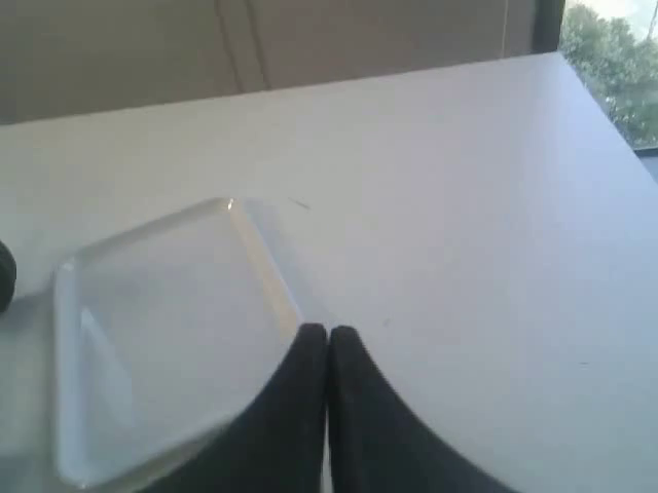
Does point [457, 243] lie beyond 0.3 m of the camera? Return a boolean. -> True
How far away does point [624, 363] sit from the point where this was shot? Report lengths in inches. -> Approximately 14.3 in
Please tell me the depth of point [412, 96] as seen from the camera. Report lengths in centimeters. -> Approximately 69.1 cm
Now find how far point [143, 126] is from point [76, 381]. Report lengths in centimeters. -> Approximately 43.7 cm
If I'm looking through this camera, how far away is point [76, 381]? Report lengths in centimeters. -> Approximately 42.9 cm
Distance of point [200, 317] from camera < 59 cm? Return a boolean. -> True
